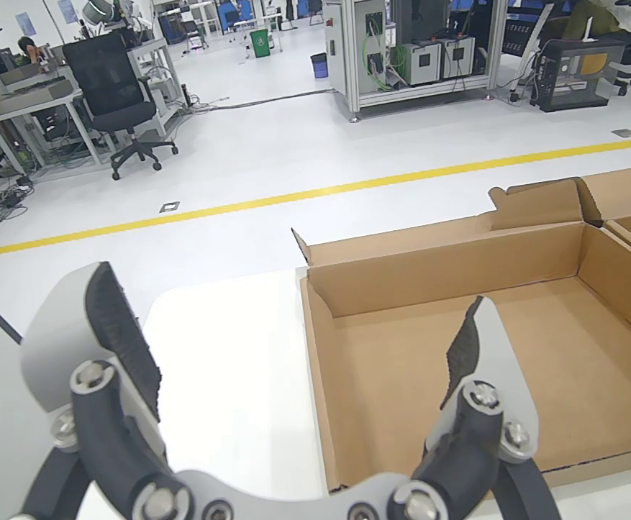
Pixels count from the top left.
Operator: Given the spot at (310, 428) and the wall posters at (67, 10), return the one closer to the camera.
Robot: the spot at (310, 428)
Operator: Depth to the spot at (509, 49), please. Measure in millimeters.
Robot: around 2909 mm
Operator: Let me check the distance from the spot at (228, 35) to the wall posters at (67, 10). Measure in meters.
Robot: around 3.289 m
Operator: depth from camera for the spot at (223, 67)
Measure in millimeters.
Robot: around 5277 mm
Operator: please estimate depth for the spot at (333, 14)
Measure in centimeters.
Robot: around 281.5 cm
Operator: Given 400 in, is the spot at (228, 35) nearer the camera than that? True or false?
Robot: true
